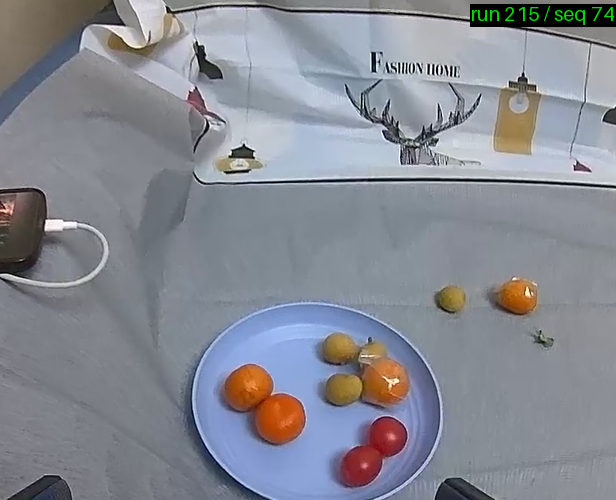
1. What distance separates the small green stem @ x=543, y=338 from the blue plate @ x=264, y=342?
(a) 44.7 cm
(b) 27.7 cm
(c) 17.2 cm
(b) 27.7 cm
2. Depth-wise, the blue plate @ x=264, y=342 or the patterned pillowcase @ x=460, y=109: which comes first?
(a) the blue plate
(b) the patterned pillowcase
(a) the blue plate
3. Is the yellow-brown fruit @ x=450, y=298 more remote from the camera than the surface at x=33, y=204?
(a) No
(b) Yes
(b) Yes
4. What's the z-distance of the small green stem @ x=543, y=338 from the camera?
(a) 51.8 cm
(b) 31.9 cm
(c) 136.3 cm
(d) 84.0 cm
(a) 51.8 cm
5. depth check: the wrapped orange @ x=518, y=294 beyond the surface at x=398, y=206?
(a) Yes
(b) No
(b) No
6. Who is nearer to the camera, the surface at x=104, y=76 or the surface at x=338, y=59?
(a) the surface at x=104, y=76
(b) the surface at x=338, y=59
(a) the surface at x=104, y=76
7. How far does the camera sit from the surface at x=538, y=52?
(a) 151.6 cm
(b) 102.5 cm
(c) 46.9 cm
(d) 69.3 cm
(d) 69.3 cm
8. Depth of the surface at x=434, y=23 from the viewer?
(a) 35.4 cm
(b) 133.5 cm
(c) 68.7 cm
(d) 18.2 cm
(c) 68.7 cm
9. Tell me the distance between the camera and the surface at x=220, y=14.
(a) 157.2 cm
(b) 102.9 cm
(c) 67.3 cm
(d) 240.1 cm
(c) 67.3 cm
